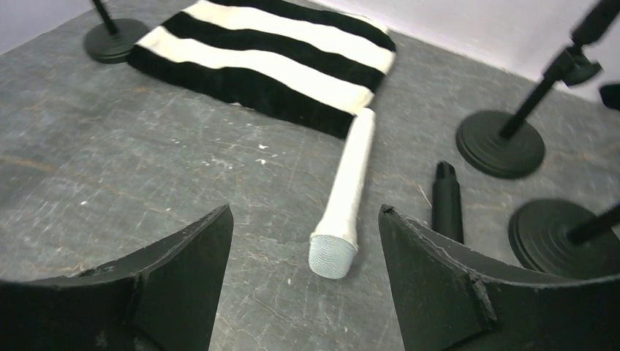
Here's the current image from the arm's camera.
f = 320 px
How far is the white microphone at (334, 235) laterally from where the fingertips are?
2.7 centimetres to the right
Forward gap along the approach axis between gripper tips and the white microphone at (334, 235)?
about 6.7 centimetres
